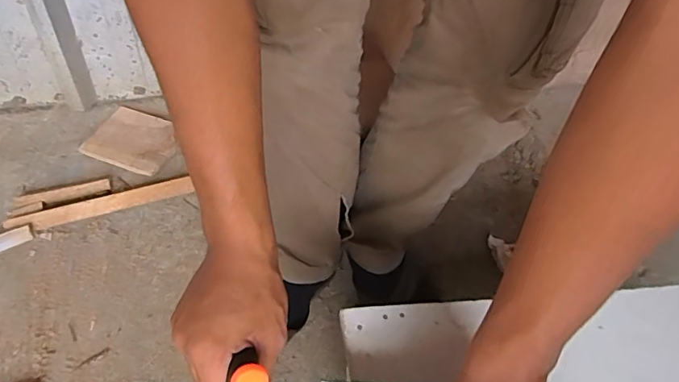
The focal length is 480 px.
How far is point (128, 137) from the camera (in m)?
0.982
